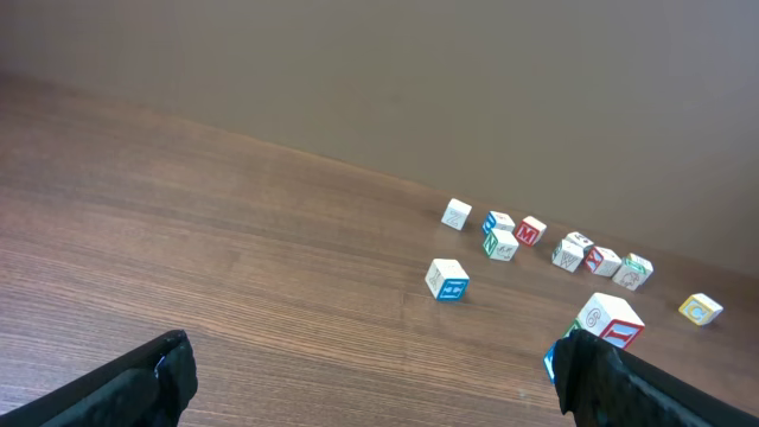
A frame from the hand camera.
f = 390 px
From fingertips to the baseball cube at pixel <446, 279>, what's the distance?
around 0.299 meters
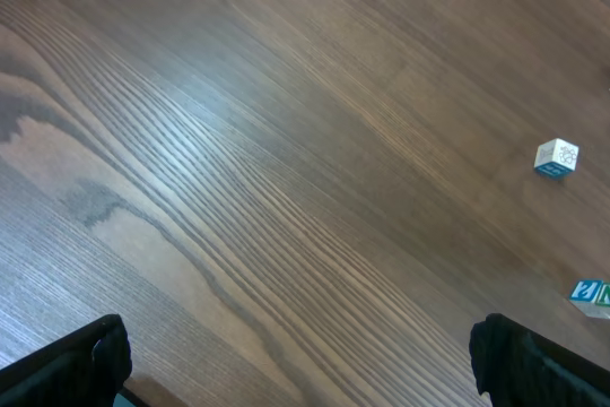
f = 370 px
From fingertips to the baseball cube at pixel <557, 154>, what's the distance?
around 0.440 meters
